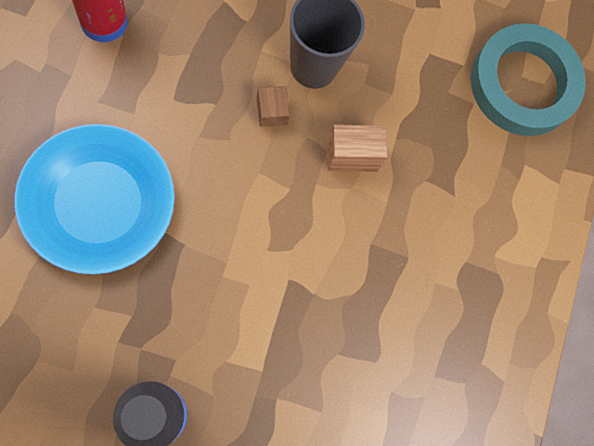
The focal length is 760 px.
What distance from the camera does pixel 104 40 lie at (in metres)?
0.760

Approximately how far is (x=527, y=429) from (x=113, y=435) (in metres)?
0.383

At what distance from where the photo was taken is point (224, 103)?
763mm

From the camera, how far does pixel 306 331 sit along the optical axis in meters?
0.719

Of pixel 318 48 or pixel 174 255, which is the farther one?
pixel 318 48

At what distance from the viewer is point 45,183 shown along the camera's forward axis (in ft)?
2.345

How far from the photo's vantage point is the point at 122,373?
69.2 cm

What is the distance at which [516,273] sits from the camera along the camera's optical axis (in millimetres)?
755

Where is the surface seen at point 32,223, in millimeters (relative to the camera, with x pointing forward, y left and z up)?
(699, 239, 0)

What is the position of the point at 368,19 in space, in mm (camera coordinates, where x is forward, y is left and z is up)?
(803, -76, 214)

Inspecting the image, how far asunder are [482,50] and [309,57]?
7.91 inches

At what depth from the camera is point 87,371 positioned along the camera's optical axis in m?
0.689

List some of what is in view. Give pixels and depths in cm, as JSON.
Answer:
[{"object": "block", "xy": [273, 106], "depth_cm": 74.0}, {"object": "bottle", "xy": [149, 414], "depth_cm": 53.2}, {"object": "plate", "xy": [94, 199], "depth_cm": 72.2}, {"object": "cup", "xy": [323, 35], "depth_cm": 76.5}]

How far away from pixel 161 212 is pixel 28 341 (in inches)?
6.48

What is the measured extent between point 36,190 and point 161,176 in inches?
4.46

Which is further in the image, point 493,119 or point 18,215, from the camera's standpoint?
point 493,119

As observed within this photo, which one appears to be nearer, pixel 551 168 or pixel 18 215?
pixel 18 215

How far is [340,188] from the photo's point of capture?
75.6cm
